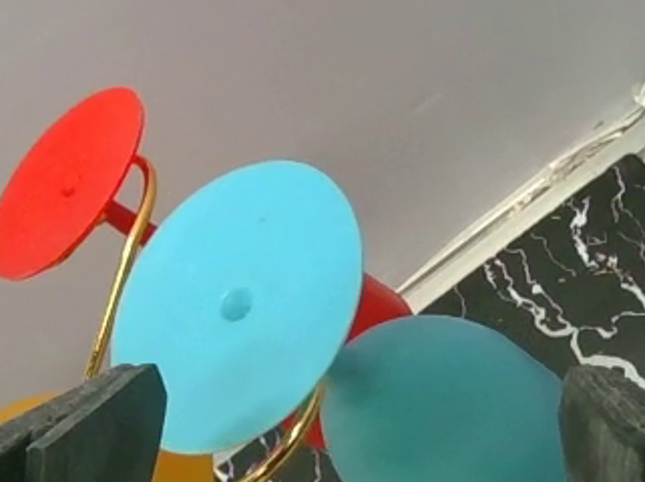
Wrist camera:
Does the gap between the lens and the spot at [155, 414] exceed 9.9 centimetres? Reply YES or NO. YES
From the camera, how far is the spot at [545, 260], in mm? 535 millimetres
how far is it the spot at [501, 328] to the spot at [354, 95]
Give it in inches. 7.3 inches
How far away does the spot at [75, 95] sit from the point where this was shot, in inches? 16.7 inches
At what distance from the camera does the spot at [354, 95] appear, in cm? 48.5 centimetres
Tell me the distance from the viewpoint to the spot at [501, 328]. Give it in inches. 20.9 inches
